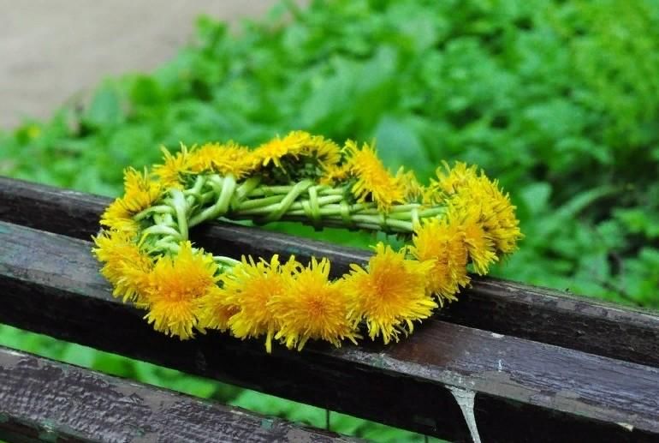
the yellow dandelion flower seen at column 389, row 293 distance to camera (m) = 0.60
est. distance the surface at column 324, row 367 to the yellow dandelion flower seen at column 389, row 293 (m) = 0.04
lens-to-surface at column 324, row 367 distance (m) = 0.60
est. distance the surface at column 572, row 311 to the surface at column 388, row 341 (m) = 0.09
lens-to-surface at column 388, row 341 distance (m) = 0.60
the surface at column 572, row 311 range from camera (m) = 0.62
